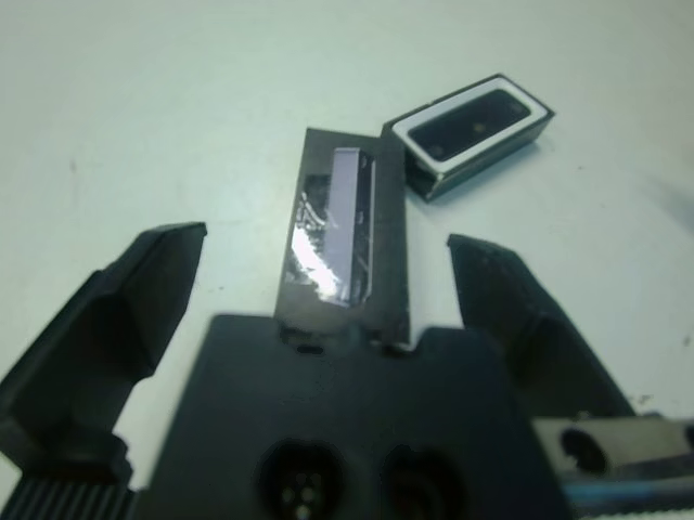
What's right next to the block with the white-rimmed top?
A dark rectangular piece with a silvery strip on it is right beside it.
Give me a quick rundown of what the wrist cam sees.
Black gripper jaws come in from the bottom of the frame over a pale, slightly marked surface. Ahead of them is a dark rectangular piece with a shiny clear patch and a silvery strip on it. A small block with a white-rimmed dark top sits at an angle by its far right corner.
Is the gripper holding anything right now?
No, the jaws are open and nothing is gripped between them.
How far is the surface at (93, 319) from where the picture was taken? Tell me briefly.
In camera coordinates, the surface at (93, 319) has a depth of 0.066 m.
